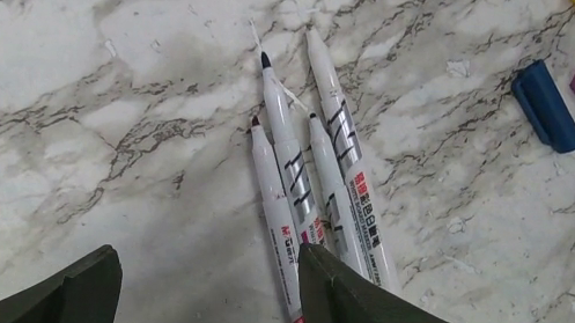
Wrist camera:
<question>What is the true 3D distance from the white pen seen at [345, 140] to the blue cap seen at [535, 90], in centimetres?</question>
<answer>9 centimetres or so.</answer>
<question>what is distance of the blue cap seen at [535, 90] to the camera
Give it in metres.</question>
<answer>I'd estimate 0.19 metres.</answer>
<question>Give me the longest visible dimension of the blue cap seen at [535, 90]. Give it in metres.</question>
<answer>Looks like 0.04 metres.</answer>
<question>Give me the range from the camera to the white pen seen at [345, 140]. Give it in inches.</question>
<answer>About 7 inches.</answer>
